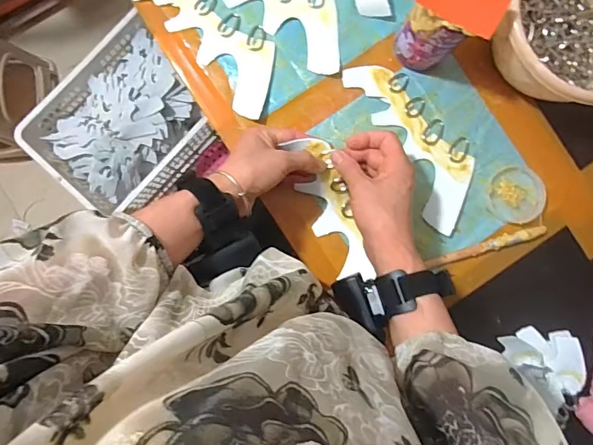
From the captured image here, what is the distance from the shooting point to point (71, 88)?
0.986m

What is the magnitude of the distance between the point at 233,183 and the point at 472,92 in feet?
1.045

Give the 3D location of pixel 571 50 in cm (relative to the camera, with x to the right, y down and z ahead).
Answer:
(31.7, -20.0, 50.1)

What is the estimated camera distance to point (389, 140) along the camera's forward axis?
17.13 inches

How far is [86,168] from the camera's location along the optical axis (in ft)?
3.351

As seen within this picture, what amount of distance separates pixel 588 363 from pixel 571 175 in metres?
0.208

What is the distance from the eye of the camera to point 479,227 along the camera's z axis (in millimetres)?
521

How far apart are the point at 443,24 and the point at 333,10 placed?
0.516 ft

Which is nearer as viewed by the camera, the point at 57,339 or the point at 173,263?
the point at 57,339

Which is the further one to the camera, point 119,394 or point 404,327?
point 404,327

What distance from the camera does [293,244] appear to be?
1.670 ft

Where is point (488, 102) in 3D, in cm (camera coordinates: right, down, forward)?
(22.8, -14.4, 51.8)

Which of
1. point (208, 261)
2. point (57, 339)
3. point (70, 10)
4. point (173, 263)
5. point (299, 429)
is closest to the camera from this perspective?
point (299, 429)

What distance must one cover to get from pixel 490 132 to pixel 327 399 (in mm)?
396

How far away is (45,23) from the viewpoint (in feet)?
3.640

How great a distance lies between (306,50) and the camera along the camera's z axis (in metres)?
0.499

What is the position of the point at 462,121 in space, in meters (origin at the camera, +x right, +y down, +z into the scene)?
(0.196, -0.121, 0.516)

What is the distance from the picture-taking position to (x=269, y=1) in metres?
0.494

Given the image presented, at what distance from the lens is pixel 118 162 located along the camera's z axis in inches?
40.28

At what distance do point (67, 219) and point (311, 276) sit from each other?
183mm

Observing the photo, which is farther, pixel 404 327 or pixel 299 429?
pixel 404 327

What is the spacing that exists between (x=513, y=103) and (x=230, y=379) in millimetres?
466

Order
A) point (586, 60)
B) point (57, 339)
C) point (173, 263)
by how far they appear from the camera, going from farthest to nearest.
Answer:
point (586, 60), point (173, 263), point (57, 339)
